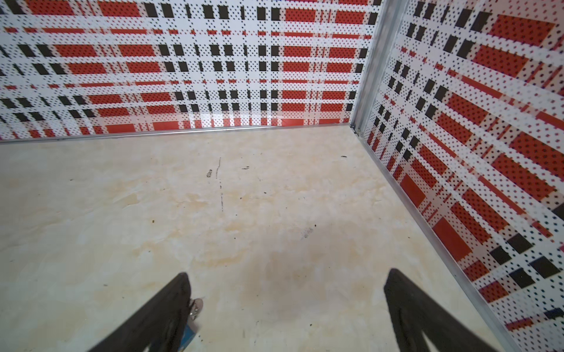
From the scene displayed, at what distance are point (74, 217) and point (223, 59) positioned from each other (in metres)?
0.41

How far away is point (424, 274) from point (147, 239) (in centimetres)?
42.5

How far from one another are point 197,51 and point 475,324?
65.9 centimetres

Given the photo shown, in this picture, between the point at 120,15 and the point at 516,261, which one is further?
the point at 120,15

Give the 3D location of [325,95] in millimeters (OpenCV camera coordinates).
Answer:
(111, -203, 560)

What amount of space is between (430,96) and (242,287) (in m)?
0.46

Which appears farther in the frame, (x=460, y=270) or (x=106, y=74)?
(x=106, y=74)

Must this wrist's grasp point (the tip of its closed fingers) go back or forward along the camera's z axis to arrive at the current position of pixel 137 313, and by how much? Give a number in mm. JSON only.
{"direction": "back", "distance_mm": 26}

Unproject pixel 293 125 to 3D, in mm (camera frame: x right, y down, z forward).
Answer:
(25, -134, 599)

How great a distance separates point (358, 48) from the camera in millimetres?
494

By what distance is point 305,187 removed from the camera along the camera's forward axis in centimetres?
40.1

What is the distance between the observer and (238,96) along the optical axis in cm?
53.8

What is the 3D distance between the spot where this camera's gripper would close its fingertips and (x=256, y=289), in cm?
20.4

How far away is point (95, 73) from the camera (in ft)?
1.46

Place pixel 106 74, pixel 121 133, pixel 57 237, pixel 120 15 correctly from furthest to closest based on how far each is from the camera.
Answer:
pixel 121 133
pixel 106 74
pixel 120 15
pixel 57 237

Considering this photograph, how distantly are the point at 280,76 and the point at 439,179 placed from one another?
41.8 centimetres

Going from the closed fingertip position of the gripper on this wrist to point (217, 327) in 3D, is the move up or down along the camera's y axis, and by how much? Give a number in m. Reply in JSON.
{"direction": "down", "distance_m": 0.125}

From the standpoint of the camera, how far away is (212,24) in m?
0.42

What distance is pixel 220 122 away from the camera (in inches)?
22.42

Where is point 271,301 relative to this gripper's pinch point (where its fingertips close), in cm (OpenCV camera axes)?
(-1.7, 10.8, 16.5)

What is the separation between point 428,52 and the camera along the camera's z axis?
1.247 feet

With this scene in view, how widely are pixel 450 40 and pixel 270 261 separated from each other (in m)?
0.46

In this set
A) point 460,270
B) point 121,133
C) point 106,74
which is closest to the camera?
point 460,270

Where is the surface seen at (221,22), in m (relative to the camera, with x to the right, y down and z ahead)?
(-0.139, -0.303, 0.424)

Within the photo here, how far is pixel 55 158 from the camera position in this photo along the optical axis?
425mm

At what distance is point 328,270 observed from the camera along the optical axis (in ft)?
0.95

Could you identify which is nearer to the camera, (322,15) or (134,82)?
(322,15)
